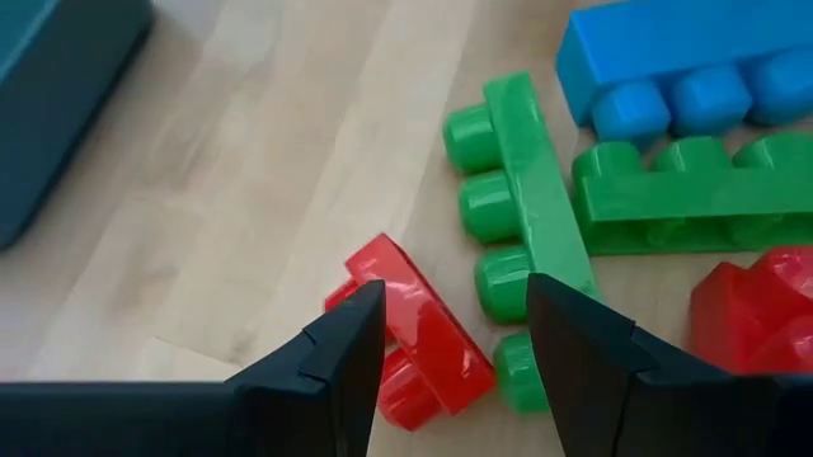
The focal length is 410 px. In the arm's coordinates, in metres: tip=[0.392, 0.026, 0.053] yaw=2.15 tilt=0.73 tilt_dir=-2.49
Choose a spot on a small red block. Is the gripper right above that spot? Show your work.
Small red block: pixel (419, 333)
Going straight down, the gripper lands at: (446, 320)
Gap right in the picture ≈ -0.009 m
Gap up in the picture ≈ -0.004 m
Picture right, in the arm's axes = (cos(yaw), sin(yaw)) = (cos(2.15), sin(2.15)) = (-0.547, 0.837)
Picture up, in the arm's axes = (-sin(yaw), cos(yaw)) = (-0.837, -0.547)
Move = gap right × picture right + gap up × picture up = -0.009 × (-0.547, 0.837) + (-0.004) × (-0.837, -0.547) = (0.008, -0.005) m
Target = tip + move = (0.392, 0.026) + (0.008, -0.005) = (0.400, 0.021) m
Length of the move = √(0.008² + (-0.005)²) = 0.009 m
Lined up (within 0.02 m)? 0.009 < 0.02, so yes
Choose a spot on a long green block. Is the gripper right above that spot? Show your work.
Long green block: pixel (527, 241)
Going straight down, the gripper lands at: (446, 320)
Gap right in the picture ≈ 0.029 m
Gap up in the picture ≈ 0.025 m
Picture right, in the arm's axes = (cos(yaw), sin(yaw)) = (cos(2.15), sin(2.15)) = (-0.547, 0.837)
Picture up, in the arm's axes = (-sin(yaw), cos(yaw)) = (-0.837, -0.547)
Move = gap right × picture right + gap up × picture up = 0.029 × (-0.547, 0.837) + 0.025 × (-0.837, -0.547) = (-0.037, 0.011) m
Target = tip + move = (0.392, 0.026) + (-0.037, 0.011) = (0.355, 0.037) m
Length of the move = √((-0.037)² + 0.011²) = 0.039 m
Lined up (within 0.02 m)? 0.039 ≥ 0.02, so no
